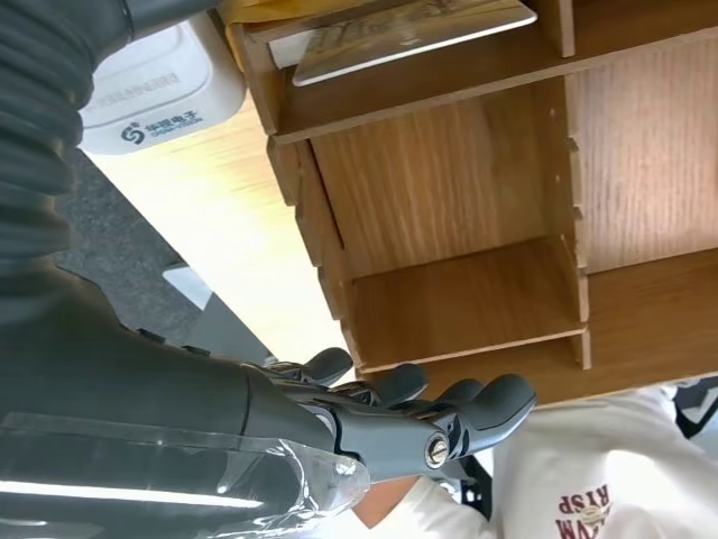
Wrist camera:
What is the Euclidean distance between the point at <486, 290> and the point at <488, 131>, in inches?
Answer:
2.7 inches
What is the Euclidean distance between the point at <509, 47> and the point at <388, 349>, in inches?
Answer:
4.9 inches
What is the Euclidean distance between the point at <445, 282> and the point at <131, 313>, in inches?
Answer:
62.9 inches
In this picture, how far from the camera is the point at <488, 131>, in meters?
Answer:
0.202 meters
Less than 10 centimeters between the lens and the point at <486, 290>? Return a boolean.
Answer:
false
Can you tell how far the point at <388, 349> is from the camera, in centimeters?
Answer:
20.8 centimeters
